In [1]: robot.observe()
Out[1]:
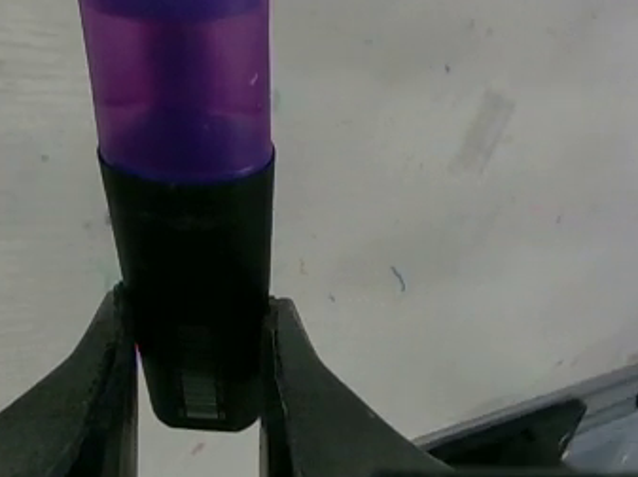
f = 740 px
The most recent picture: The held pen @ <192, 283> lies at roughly 0.120m from the camera.
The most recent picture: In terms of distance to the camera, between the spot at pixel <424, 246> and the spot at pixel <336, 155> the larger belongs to the spot at pixel <424, 246>.
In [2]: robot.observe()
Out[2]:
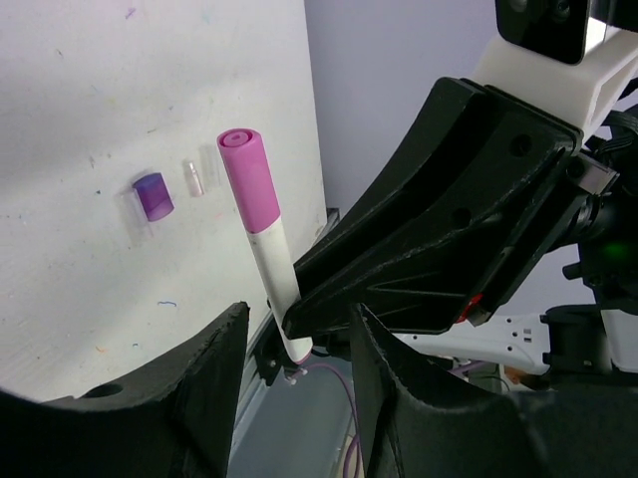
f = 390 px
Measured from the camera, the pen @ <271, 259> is 0.130m away.
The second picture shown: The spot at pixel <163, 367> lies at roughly 0.084m from the camera.
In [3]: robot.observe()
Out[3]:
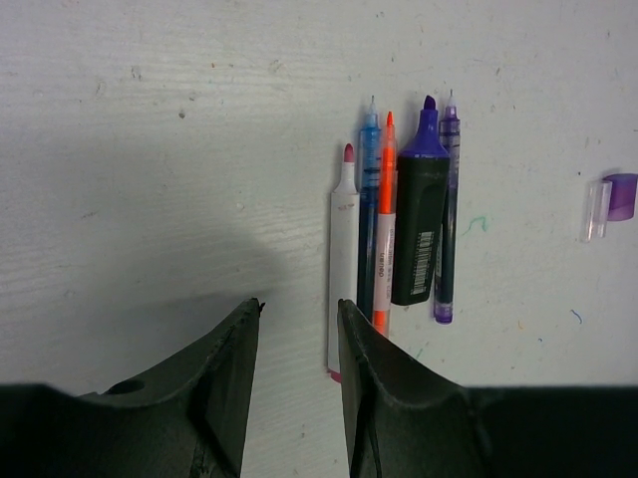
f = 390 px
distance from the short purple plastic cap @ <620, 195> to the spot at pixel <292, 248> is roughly 0.245m
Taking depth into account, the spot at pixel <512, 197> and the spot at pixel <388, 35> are 0.123m apart.
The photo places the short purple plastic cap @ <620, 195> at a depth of 0.268m.
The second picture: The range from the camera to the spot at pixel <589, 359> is 0.409m.
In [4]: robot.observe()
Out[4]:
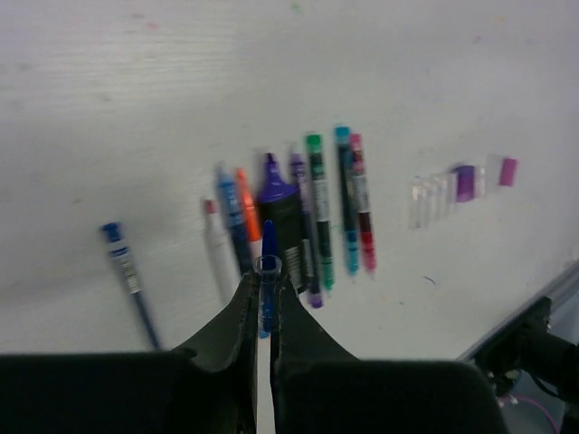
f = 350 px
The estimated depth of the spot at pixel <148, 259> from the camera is 0.186m.
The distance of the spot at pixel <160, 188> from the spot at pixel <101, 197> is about 0.028m.
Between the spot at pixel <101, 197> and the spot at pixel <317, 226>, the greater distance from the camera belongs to the spot at pixel <317, 226>.
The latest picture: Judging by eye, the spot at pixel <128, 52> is 0.159m from the camera.
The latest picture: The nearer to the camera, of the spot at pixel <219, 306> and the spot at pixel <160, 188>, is the spot at pixel <160, 188>.
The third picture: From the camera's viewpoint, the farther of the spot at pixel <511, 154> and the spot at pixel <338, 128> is the spot at pixel <511, 154>.
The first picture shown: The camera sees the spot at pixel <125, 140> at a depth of 0.104m.
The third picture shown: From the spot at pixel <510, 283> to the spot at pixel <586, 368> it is 0.157m.
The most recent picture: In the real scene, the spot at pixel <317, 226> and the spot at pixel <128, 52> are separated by 0.149m, point to point.
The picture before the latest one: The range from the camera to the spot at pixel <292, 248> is 0.167m.
